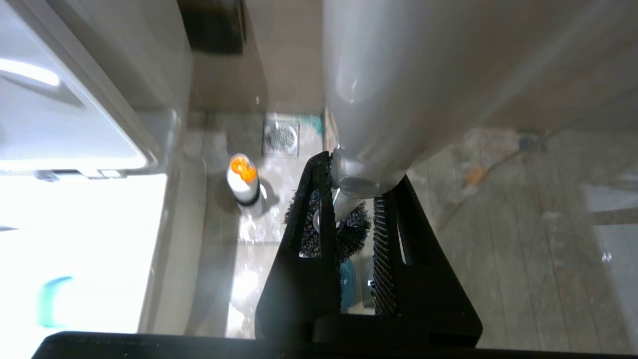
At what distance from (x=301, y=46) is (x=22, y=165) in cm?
51.1

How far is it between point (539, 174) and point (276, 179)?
78.7 centimetres

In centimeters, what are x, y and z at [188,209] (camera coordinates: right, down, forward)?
(-29.8, 6.3, 72.2)

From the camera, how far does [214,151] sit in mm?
893

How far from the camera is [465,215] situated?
0.887 metres

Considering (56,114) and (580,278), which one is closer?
(56,114)

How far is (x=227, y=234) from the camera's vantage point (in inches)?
32.20

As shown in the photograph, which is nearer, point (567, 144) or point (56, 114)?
point (56, 114)

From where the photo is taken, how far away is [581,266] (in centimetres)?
86.9

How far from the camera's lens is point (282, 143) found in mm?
918

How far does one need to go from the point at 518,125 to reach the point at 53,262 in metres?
1.159

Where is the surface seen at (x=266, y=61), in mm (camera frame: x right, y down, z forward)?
(-121, -270, 722)

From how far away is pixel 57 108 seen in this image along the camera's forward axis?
290mm

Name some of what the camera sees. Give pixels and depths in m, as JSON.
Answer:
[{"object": "orange cap", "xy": [248, 173], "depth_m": 0.593}]

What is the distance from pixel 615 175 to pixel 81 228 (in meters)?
1.356

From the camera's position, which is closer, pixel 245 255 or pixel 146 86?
pixel 146 86

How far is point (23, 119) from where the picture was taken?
0.300m

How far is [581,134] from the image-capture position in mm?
1024
